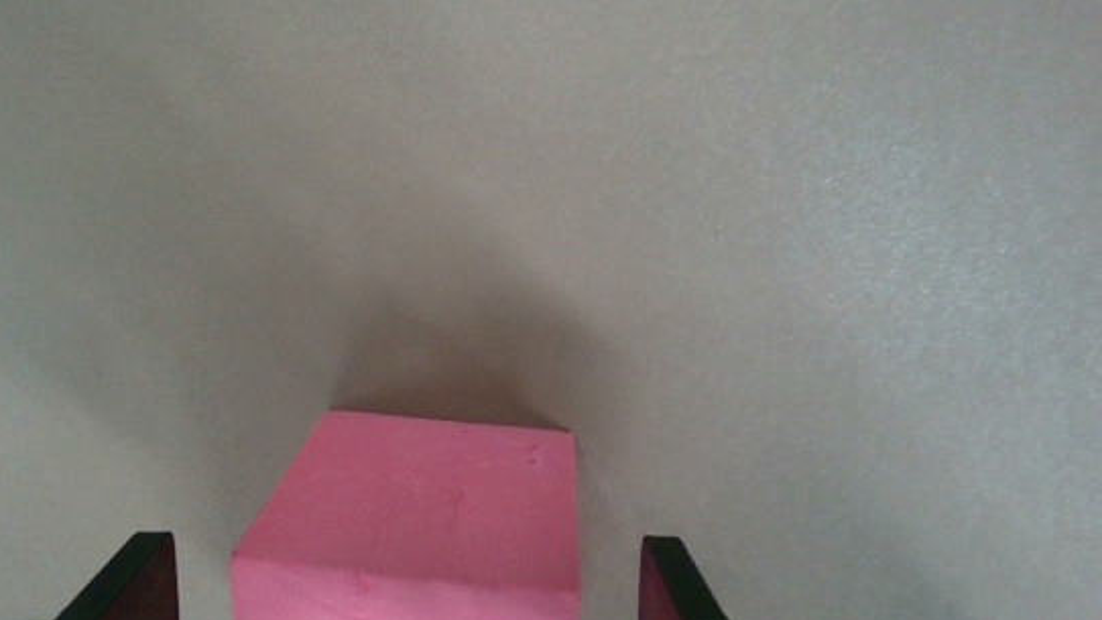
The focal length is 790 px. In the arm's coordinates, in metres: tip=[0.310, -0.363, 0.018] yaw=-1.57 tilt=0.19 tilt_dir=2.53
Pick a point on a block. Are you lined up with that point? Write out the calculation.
Block: at (411, 600)
Where the gripper would land: (408, 581)
Error right in the image ≈ 0.006 m
Error up in the image ≈ 0.017 m, after correcting for the viewing angle (in raw pixels, the point is below the landing spot)
Image right, in the arm's axes = (cos(yaw), sin(yaw)) = (cos(-1.57), sin(-1.57)) = (0.001, -1.000)
Image up, in the arm's axes = (-sin(yaw), cos(yaw)) = (1.000, 0.001)
Move = error right × image right + error up × image up = 0.006 × (0.001, -1.000) + 0.017 × (1.000, 0.001) = (0.017, -0.006) m
Goal = tip + move = (0.310, -0.363) + (0.017, -0.006) = (0.327, -0.369) m
Length of the move = √(0.017² + (-0.006)²) = 0.018 m
Lined up (within 0.02 m)? 0.018 < 0.02, so yes
